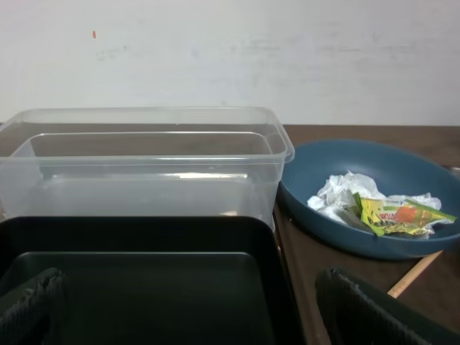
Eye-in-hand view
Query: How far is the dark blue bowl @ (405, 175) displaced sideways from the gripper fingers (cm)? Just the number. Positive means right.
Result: +27.5
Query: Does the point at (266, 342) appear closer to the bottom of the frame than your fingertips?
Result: yes
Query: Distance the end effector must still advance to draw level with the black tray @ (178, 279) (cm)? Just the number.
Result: 14.8
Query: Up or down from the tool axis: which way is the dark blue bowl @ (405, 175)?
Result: down
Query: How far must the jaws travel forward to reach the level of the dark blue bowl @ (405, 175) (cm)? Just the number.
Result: 28.3
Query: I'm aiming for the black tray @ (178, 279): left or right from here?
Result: left
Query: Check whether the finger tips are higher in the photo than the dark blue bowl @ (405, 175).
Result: no
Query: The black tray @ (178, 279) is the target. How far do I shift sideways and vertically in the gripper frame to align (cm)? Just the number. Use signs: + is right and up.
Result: [-1.0, -14.7]
